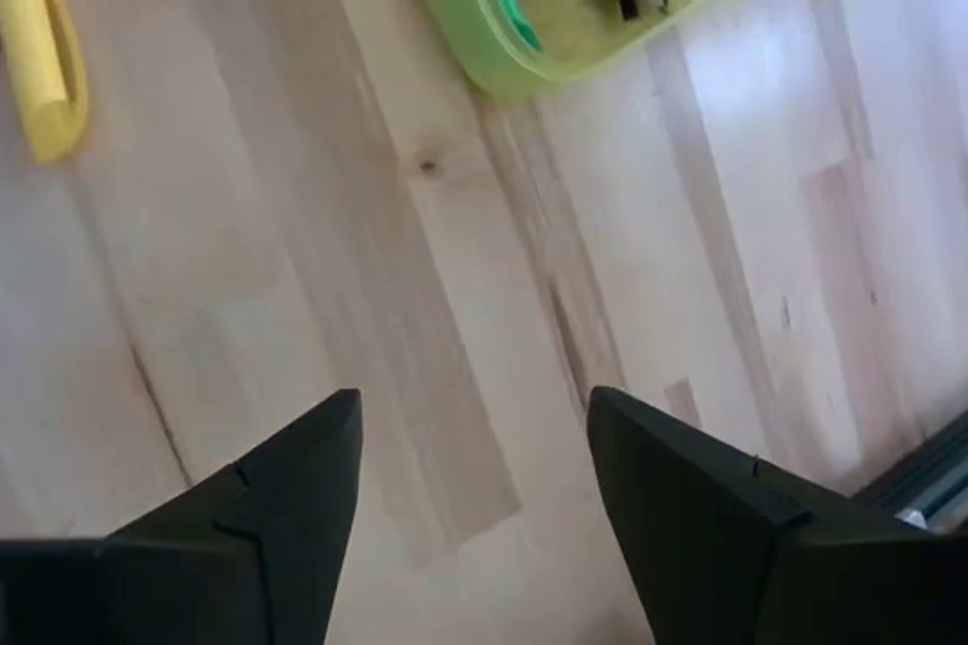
Prompt: Please estimate the fingertips' distance from the yellow marker near [36, 29]. I need it in cm. Format: JSON
Response: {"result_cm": 14.8}

